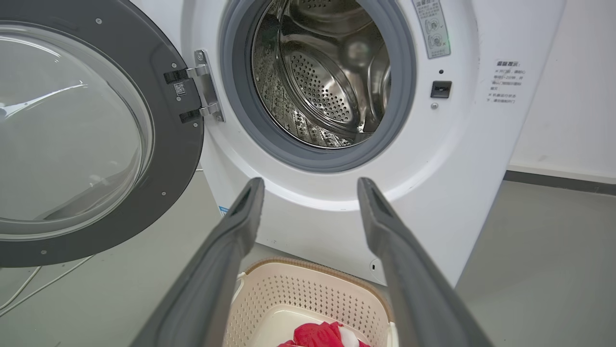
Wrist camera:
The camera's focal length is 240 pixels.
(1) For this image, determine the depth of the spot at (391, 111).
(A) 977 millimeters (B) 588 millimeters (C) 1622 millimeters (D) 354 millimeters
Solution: (D)
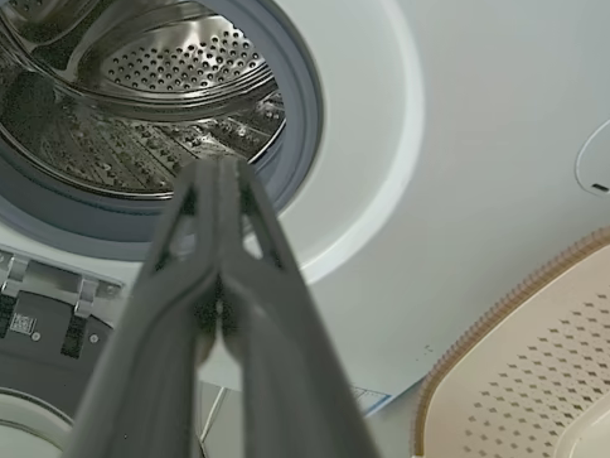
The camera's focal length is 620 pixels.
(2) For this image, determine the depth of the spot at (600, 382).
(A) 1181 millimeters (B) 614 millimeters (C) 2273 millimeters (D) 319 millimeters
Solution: (B)
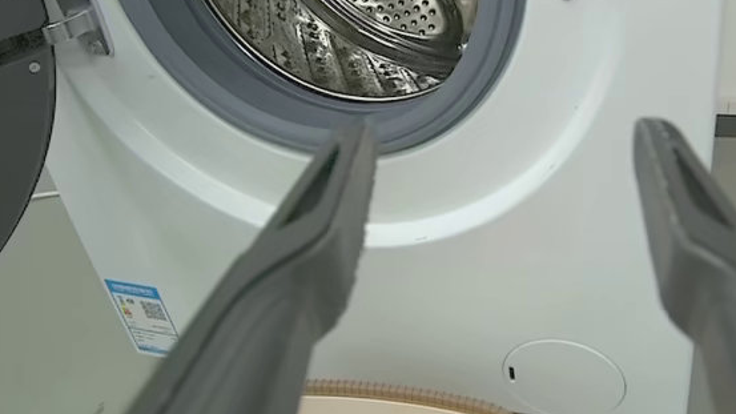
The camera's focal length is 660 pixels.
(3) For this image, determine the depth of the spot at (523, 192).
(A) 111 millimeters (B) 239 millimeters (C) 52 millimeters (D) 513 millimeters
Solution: (D)
